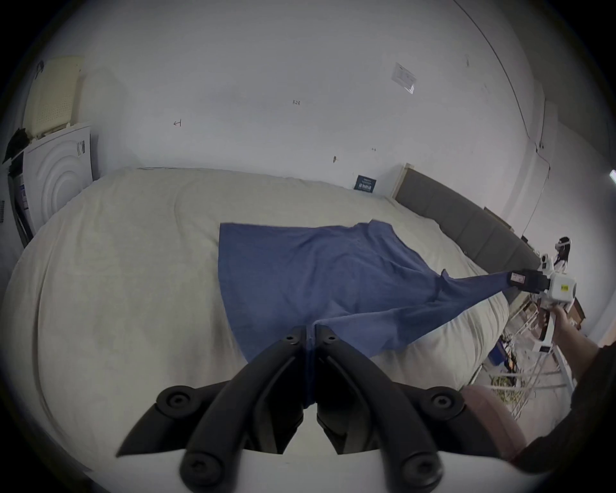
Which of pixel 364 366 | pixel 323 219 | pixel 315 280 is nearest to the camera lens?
pixel 364 366

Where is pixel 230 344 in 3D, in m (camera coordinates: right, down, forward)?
(-0.120, 0.149, 0.238)

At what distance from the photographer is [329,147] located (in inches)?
41.19

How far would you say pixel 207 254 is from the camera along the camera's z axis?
1.190 ft

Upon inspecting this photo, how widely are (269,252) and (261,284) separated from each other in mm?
97

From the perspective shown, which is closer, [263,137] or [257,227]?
[257,227]

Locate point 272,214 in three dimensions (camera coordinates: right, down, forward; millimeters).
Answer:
(-117, -106, 580)

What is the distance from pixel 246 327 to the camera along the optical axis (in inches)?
10.05

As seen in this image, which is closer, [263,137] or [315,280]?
[315,280]

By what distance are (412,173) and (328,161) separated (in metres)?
0.606

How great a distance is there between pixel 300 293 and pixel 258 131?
3.142 ft

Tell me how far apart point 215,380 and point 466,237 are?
119.9 cm

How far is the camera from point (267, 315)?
0.281 m

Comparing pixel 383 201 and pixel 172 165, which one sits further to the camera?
pixel 383 201

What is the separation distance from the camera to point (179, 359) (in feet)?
0.617

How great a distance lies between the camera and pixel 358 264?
17.58 inches

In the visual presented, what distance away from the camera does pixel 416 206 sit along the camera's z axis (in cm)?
107.0

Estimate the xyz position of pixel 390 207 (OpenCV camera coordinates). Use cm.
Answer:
(52.4, -25.5, 106.7)

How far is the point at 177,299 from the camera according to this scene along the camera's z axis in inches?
10.26

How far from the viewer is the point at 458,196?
0.804 metres

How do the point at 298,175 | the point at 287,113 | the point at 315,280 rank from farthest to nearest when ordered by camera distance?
1. the point at 298,175
2. the point at 287,113
3. the point at 315,280

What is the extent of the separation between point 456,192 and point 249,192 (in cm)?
112.3

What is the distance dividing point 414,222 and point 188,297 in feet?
3.587
